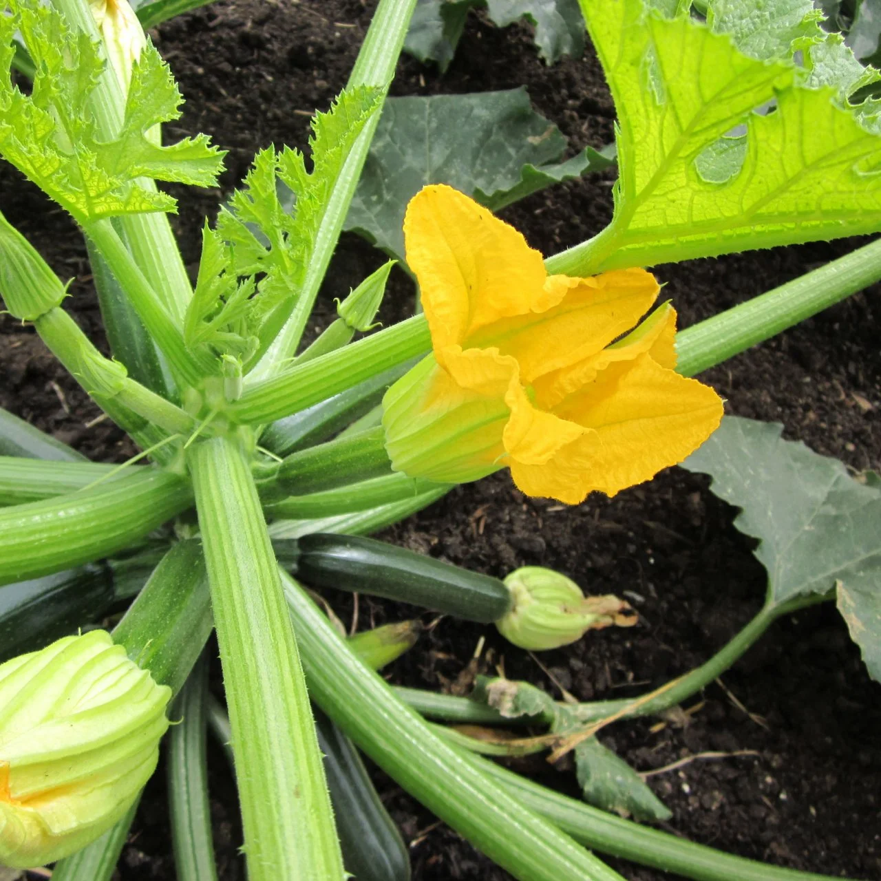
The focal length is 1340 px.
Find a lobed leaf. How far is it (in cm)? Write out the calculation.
Pixel: (270, 235)
Endpoints: (210, 345), (352, 89)
Size in pixels = √((352 − 210)² + (345 − 89)²) = 293 px
Real size ≈ 11.5 cm
Depth = focal length × real size ÷ size in pixels = 1340 × 11.5 ÷ 293 = 52.6 cm
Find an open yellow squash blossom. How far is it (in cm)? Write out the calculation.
Pixel: (535, 365)
Endpoints: (409, 264), (681, 460)
Size in pixels = √((681 − 409)² + (460 − 264)²) = 335 px
Real size ≈ 12.3 cm
Depth = focal length × real size ÷ size in pixels = 1340 × 12.3 ÷ 335 = 49.2 cm
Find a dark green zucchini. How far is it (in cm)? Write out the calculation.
Pixel: (394, 575)
Endpoints: (276, 546), (510, 604)
Size in pixels = √((510 − 276)² + (604 − 546)²) = 241 px
Real size ≈ 12.9 cm
Depth = focal length × real size ÷ size in pixels = 1340 × 12.9 ÷ 241 = 71.7 cm
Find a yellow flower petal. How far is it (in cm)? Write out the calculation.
Pixel: (572, 321)
Endpoints: (469, 345), (656, 283)
Size in pixels = √((656 − 469)² + (345 − 283)²) = 197 px
Real size ≈ 7.3 cm
Depth = focal length × real size ÷ size in pixels = 1340 × 7.3 ÷ 197 = 49.7 cm
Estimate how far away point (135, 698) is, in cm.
50.3
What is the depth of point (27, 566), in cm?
53.9
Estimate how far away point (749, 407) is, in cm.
97.5
